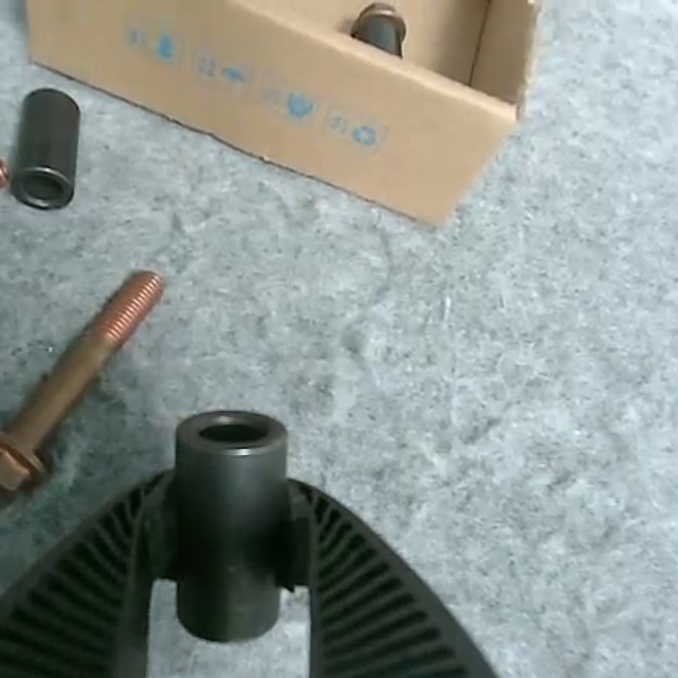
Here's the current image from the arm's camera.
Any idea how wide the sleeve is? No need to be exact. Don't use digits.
Two centimetres

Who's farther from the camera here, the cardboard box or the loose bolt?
The cardboard box

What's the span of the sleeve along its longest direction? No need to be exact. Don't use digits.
Four centimetres

